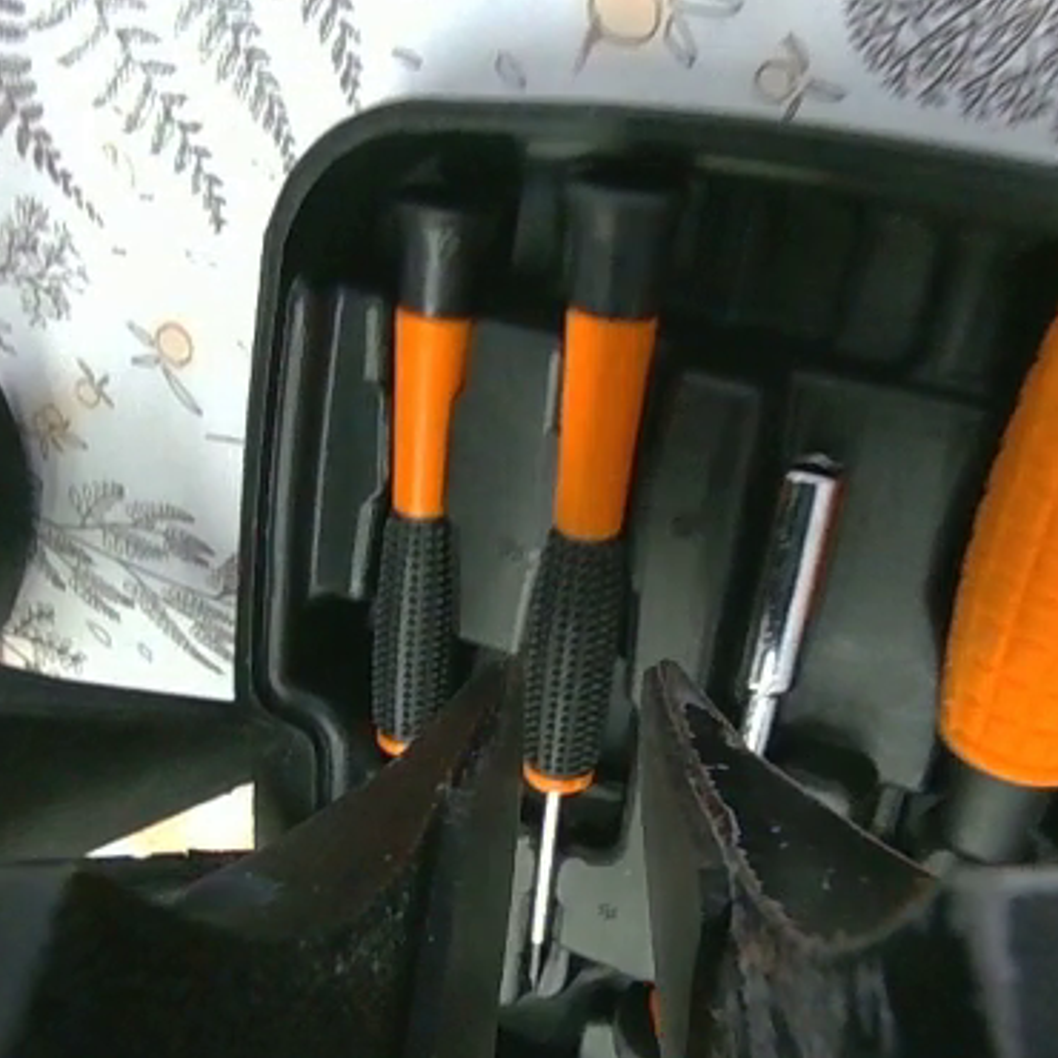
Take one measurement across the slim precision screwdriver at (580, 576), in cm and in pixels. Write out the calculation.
Physical span: about 1.3 cm
Opposite edges: (539, 572), (627, 581)
Apparent span = sqrt((627 - 539)^2 + (581 - 572)^2) = 88 px
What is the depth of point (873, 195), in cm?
13.1
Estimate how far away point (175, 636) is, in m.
0.243
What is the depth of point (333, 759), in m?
0.194
